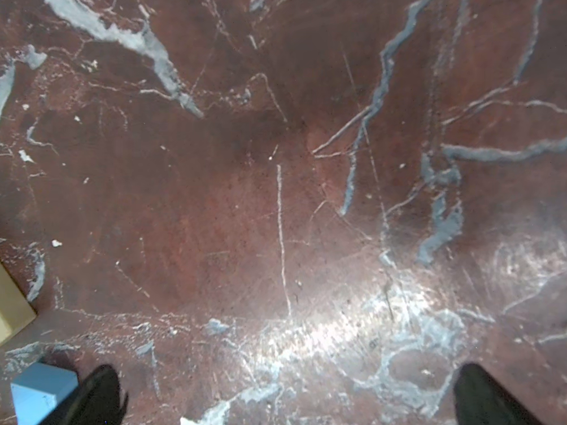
Image vertical correction to aim the fingers at the small blue block at <43, 385>:
down
left or right from the gripper to the small blue block at <43, 385>:
left
tool tip to the small blue block at <43, 385> along axis (meters):
0.060
